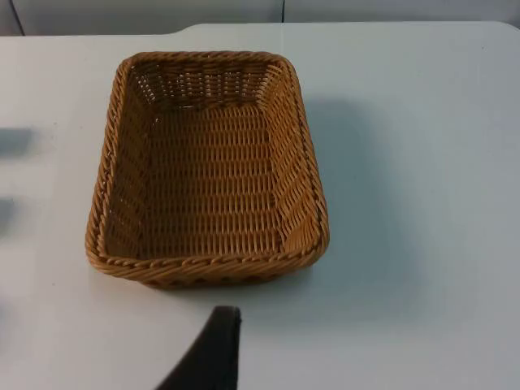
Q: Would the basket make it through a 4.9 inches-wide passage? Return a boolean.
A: False
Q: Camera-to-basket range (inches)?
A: 15.7 inches.
